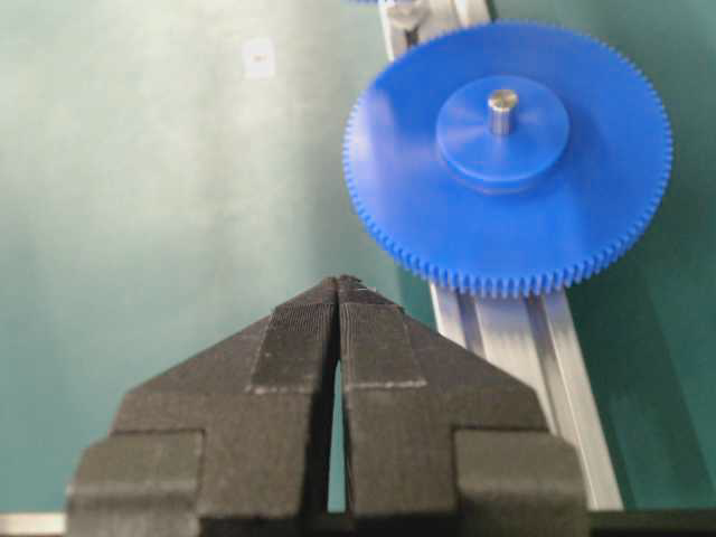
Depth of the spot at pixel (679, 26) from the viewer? 42.2 centimeters.
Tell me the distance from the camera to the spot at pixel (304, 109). 44.0 centimeters.
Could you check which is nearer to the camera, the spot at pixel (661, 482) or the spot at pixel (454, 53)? The spot at pixel (661, 482).
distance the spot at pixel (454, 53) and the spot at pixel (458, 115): 4.6 centimeters.
